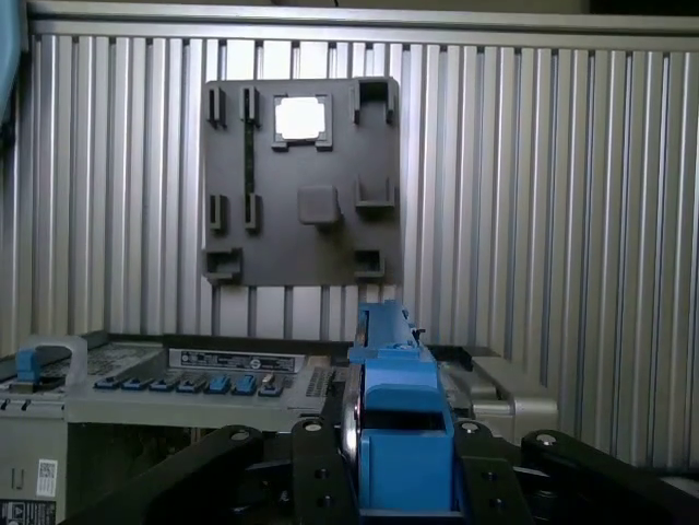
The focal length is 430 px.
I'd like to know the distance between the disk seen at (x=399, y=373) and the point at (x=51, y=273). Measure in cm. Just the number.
48.2

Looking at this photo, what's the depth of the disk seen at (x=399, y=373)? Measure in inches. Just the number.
4.6

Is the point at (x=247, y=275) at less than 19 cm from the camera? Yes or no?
no

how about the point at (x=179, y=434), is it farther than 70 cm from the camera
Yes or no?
no

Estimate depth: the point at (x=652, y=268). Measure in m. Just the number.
0.459

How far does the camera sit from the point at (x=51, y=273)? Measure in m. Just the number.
0.463

